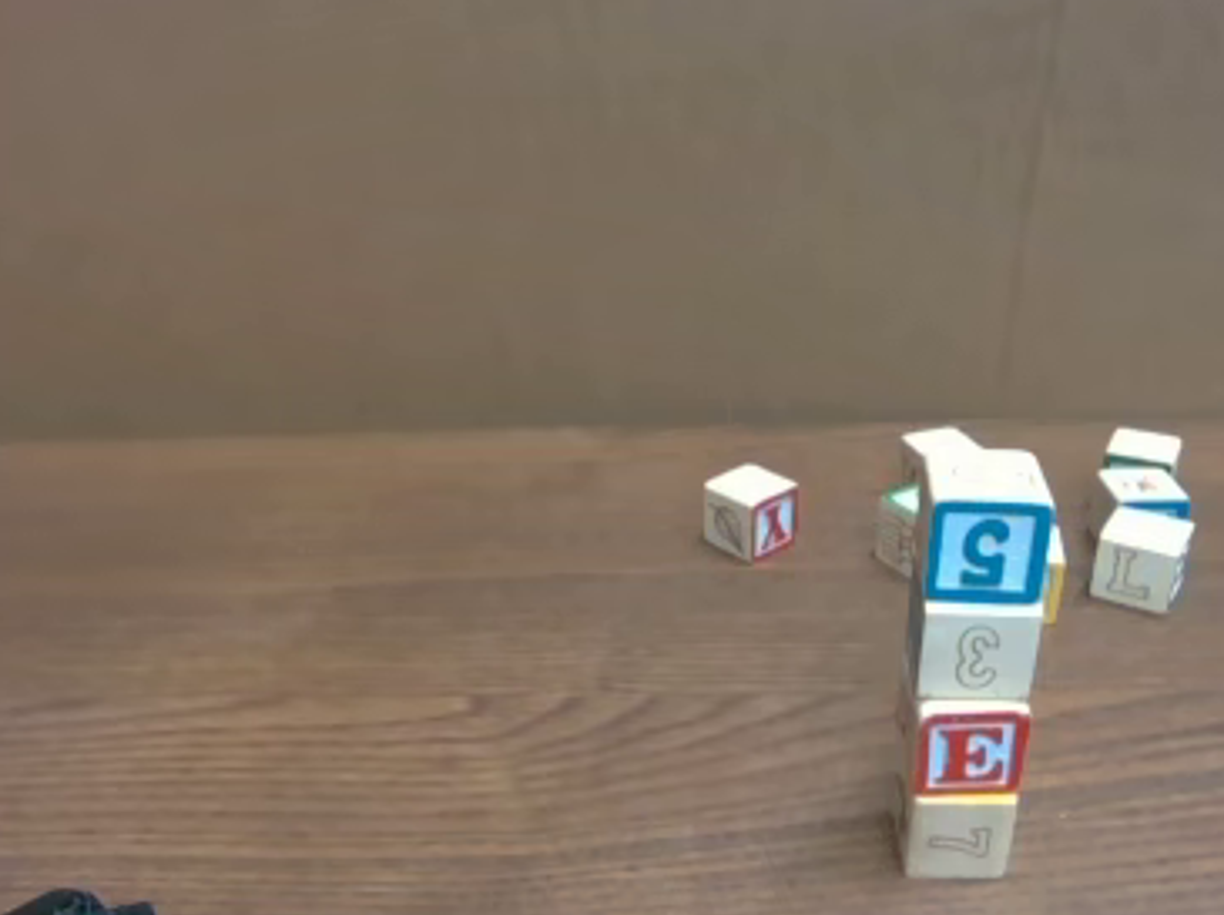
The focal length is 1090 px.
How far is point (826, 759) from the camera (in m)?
0.37
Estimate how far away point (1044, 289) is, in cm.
58.3
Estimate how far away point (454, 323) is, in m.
0.61
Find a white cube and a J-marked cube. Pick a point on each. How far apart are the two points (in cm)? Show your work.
White cube: at (1148, 450), depth: about 49.7 cm
J-marked cube: at (746, 497), depth: about 47.2 cm
Difference across the image: about 18.8 cm
Depth difference = 49.7 - 47.2 = 2.5 cm
Total distance = sqrt(difference across the image^2 + depth difference^2) = sqrt(18.8^2 + 2.5^2) = 19.0 cm
